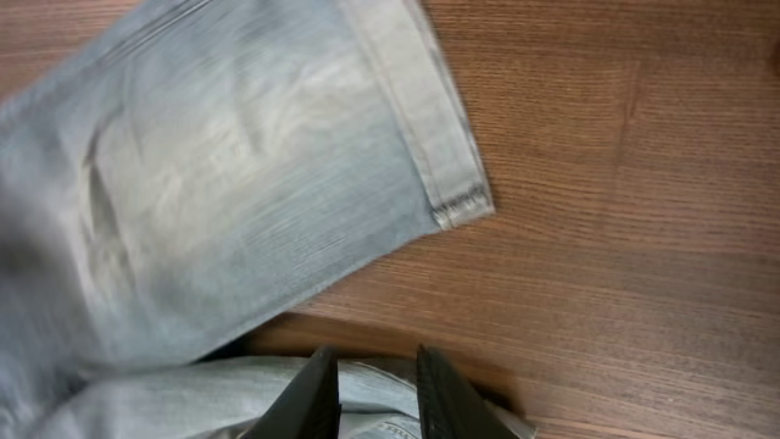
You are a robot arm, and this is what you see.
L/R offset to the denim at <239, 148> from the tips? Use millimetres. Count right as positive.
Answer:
-98
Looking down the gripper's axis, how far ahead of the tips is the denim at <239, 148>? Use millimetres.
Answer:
184
